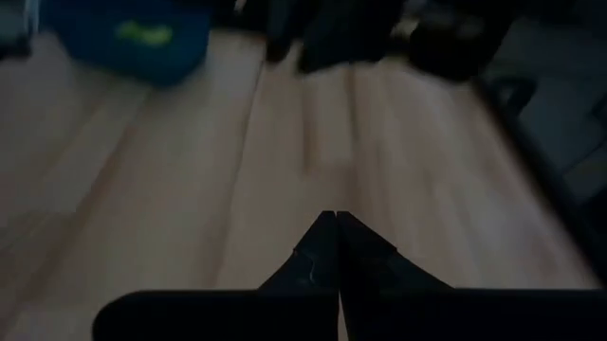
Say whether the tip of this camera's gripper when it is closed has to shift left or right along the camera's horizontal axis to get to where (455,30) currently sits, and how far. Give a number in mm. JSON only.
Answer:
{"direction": "right", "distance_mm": 71}

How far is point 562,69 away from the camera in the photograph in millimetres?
2801

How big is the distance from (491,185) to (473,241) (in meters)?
0.104

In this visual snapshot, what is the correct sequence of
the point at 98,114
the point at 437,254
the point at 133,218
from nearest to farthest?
the point at 133,218
the point at 437,254
the point at 98,114

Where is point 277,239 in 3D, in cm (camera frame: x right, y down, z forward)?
(-2.8, 6.3, 29.4)

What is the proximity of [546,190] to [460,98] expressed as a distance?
207 millimetres

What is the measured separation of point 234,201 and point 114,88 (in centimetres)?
24.6

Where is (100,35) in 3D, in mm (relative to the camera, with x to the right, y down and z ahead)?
(-259, -173, 382)

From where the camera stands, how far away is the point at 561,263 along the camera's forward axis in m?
0.326

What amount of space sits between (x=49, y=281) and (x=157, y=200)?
0.335ft

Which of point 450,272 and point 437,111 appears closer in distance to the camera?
point 450,272

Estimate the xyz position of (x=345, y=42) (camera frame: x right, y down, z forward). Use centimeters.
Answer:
(2.0, -6.8, 15.8)

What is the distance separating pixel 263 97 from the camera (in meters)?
0.442

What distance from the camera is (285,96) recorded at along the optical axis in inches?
17.83

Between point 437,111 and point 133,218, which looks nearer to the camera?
point 133,218

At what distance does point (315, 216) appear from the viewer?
31.9 centimetres

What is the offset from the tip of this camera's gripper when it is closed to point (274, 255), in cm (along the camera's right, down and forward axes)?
(-4.0, 5.7, 17.3)

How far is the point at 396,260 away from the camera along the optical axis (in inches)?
2.73

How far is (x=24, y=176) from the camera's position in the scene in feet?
0.971

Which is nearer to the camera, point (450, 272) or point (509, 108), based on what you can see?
point (450, 272)

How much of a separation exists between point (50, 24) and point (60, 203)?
274mm

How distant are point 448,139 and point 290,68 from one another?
0.269 m

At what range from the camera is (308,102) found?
451 millimetres

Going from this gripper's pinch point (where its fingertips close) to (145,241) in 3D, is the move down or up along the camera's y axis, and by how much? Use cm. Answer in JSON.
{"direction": "down", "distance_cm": 4.2}

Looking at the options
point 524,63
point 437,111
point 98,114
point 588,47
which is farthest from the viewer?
point 588,47

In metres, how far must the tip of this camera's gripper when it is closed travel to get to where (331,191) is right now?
0.235

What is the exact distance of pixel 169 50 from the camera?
381 mm
